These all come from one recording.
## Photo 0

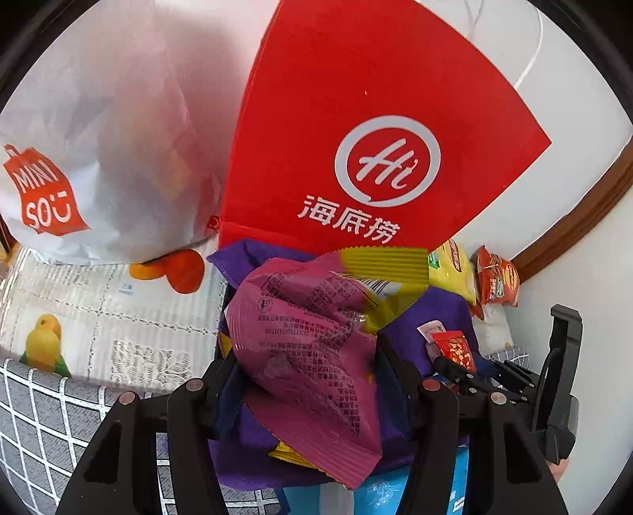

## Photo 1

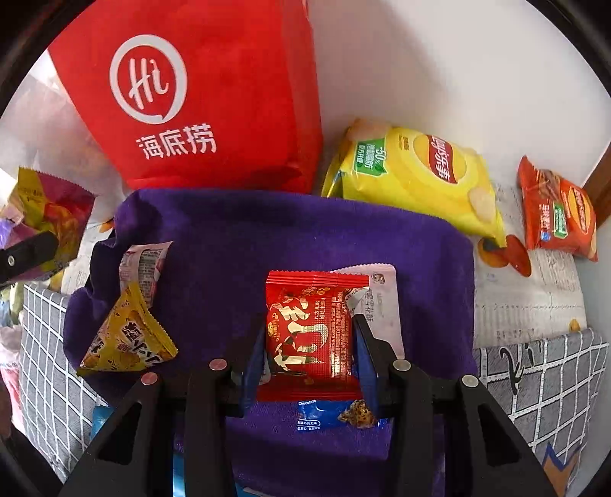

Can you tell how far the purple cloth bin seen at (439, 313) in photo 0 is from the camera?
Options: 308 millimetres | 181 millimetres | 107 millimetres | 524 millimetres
308 millimetres
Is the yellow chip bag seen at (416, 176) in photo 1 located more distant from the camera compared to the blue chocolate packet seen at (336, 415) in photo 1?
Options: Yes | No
Yes
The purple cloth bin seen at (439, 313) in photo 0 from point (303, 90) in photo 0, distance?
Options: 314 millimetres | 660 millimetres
314 millimetres
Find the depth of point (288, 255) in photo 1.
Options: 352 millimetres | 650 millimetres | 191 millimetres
191 millimetres
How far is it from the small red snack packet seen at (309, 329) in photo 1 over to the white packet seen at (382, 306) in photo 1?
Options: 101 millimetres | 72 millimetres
72 millimetres
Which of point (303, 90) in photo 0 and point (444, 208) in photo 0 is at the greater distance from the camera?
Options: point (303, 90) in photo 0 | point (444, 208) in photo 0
point (444, 208) in photo 0
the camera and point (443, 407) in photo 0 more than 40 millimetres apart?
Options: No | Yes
Yes
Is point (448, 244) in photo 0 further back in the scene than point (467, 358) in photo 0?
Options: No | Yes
Yes
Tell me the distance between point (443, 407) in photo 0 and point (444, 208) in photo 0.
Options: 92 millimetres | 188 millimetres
188 millimetres
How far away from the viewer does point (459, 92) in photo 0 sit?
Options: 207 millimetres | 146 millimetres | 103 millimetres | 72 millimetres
103 millimetres
